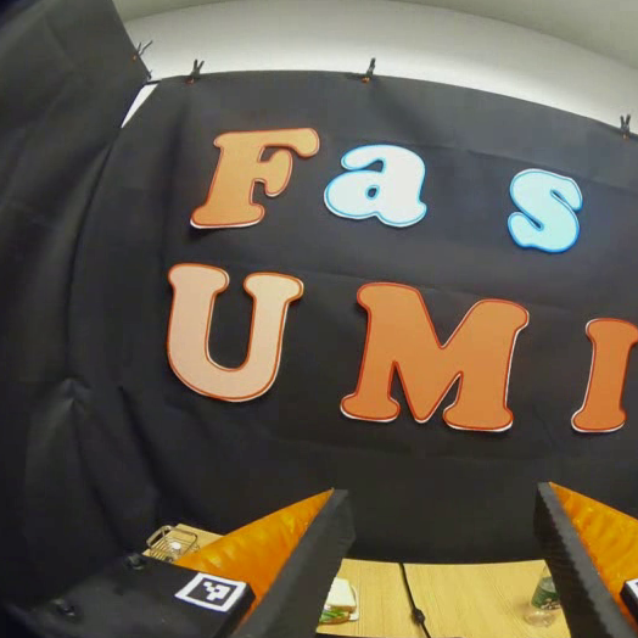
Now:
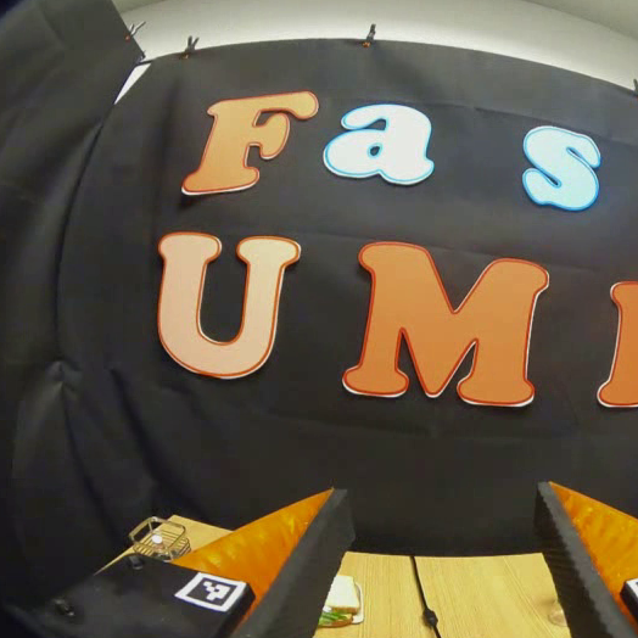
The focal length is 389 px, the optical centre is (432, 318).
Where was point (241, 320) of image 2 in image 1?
[247, 350]
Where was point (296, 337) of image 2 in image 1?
[298, 367]
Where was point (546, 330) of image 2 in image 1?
[525, 363]
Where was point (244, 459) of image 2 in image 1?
[247, 475]
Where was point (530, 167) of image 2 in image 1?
[515, 211]
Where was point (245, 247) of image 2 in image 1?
[251, 282]
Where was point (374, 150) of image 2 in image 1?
[371, 192]
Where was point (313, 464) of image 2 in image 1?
[310, 481]
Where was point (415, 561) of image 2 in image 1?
[404, 567]
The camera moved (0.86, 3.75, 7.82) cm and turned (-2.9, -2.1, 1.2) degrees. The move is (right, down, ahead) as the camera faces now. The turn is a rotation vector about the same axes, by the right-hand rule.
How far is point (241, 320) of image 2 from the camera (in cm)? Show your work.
In image 1: (247, 350)
Lens distortion: too large to triangulate
Estimated depth ~ 65.6 cm
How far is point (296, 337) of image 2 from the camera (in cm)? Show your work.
In image 1: (298, 367)
Lens distortion: too large to triangulate
Estimated depth ~ 66.5 cm
